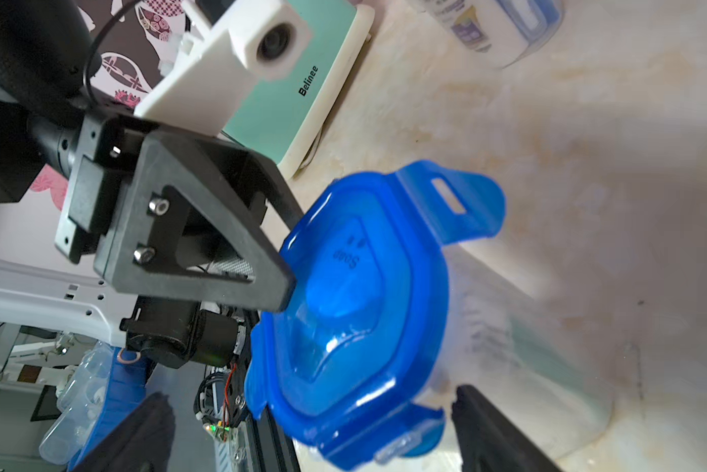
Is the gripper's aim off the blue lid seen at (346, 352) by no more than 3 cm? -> yes
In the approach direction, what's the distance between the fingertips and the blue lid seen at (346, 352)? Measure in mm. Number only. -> 14
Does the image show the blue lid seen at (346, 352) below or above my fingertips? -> above
